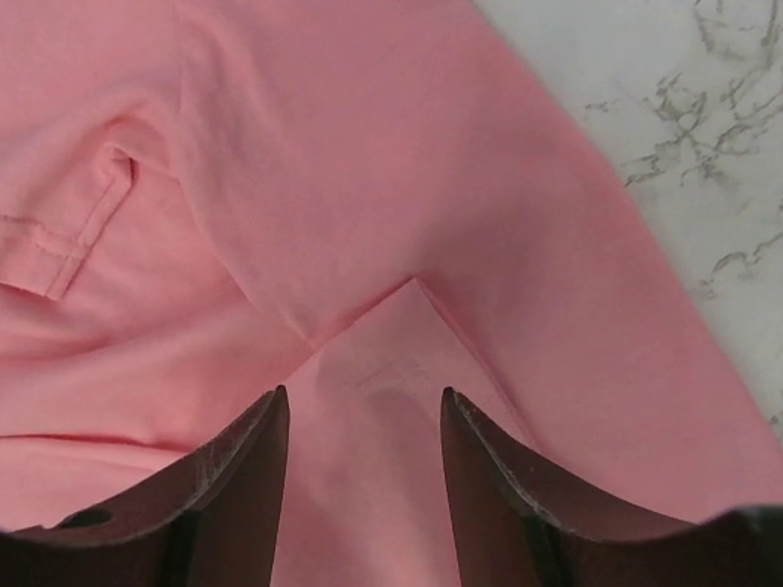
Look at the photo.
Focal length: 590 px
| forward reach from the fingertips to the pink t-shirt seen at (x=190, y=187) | 61 millimeters |
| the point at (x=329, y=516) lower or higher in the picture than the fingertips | lower |
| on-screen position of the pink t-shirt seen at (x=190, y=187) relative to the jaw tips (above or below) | above |
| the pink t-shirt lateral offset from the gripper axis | 50 millimeters left |
